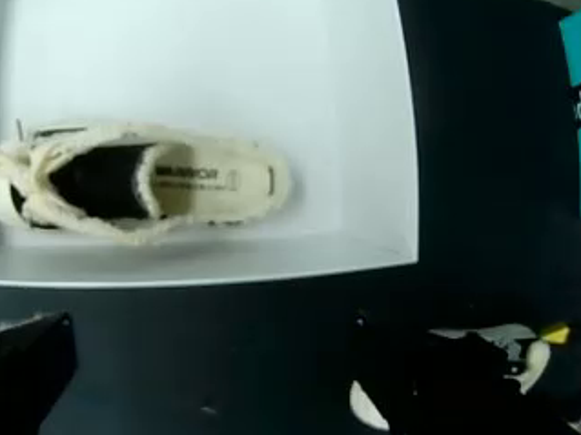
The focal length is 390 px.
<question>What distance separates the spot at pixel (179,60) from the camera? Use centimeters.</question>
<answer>31.6 cm</answer>
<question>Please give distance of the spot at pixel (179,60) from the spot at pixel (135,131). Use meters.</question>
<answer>0.120 m</answer>
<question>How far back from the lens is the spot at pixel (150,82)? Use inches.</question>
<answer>12.3 in</answer>
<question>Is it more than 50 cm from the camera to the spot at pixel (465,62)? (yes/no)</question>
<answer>no</answer>
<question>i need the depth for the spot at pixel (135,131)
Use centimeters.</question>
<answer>23.2 cm</answer>
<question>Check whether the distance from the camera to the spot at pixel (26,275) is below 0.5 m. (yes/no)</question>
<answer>yes</answer>
